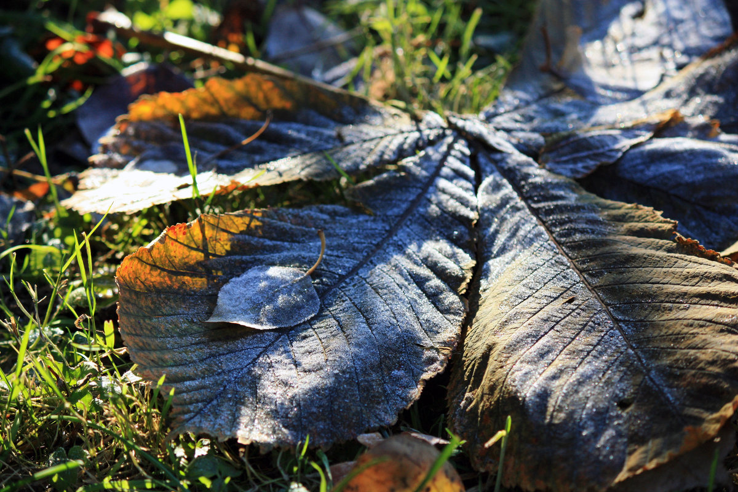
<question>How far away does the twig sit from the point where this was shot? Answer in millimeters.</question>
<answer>296 mm</answer>
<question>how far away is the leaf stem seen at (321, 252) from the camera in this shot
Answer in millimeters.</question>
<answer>195 mm</answer>
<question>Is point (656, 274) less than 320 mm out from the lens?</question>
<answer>yes</answer>
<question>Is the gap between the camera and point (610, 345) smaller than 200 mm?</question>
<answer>yes</answer>
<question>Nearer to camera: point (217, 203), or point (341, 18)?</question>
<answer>point (217, 203)</answer>
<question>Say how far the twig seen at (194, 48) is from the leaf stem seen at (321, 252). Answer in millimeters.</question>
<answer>139 mm</answer>
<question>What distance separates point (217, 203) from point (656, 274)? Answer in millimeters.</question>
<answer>128 mm</answer>
